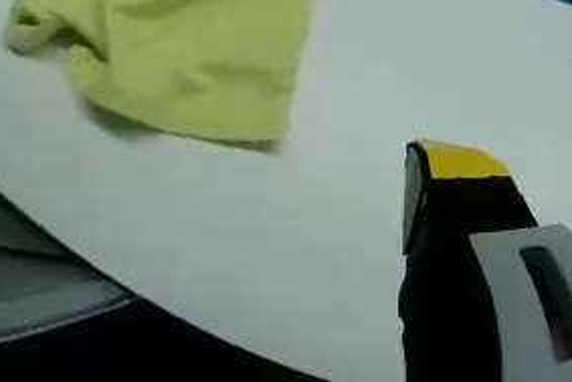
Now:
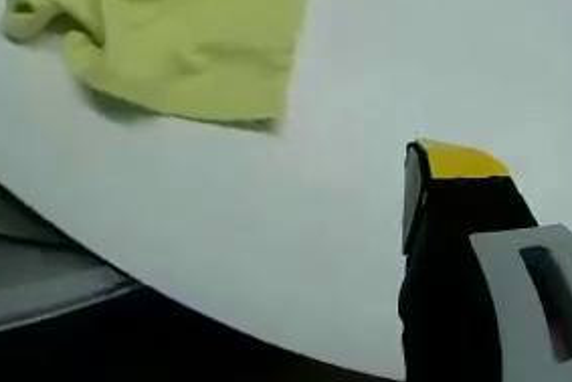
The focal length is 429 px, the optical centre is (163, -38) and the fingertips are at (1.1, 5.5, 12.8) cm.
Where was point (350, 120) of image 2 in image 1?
[351, 141]
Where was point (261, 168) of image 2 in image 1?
[262, 188]
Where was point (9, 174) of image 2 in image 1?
[9, 184]
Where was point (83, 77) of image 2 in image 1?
[87, 93]
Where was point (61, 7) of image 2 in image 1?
[65, 21]
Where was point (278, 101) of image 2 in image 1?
[280, 122]
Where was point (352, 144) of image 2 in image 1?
[353, 164]
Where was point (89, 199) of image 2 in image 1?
[90, 212]
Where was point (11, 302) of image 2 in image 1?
[10, 315]
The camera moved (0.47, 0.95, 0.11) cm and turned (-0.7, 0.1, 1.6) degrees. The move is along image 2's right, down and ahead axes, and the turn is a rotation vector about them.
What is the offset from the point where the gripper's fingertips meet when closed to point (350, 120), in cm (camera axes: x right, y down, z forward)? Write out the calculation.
Same point in image 1: (351, 141)
Lens distortion: too large to triangulate
Depth ~ 22.8 cm
Right of the camera ~ 11.3 cm
Down from the camera ~ 9.5 cm
Offset = (right, down, depth) - fingertips = (11.3, 9.5, 22.8) - (1.1, 5.5, 12.8) = (10.2, 4.0, 10.0) cm
Would closing now pinch that exact spot? no
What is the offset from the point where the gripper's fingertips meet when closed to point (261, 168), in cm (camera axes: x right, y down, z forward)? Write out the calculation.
Same point in image 1: (262, 188)
Lens distortion: too large to triangulate
Depth ~ 22.8 cm
Right of the camera ~ 5.8 cm
Down from the camera ~ 12.3 cm
Offset = (right, down, depth) - fingertips = (5.8, 12.3, 22.8) - (1.1, 5.5, 12.8) = (4.7, 6.8, 10.0) cm
Would closing now pinch that exact spot? no
